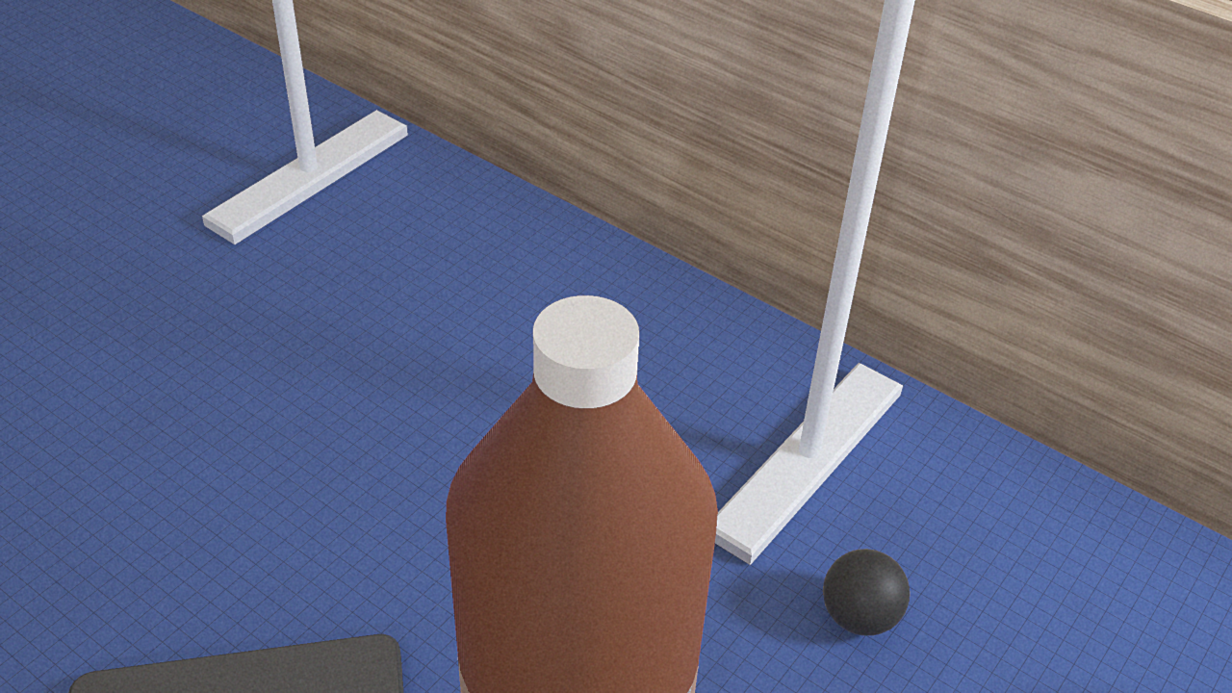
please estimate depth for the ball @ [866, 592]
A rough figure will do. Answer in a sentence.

I'd say 0.65 m.

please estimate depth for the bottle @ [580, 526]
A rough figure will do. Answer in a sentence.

I'd say 0.40 m.

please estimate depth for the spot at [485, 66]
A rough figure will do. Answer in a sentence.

I'd say 1.04 m.

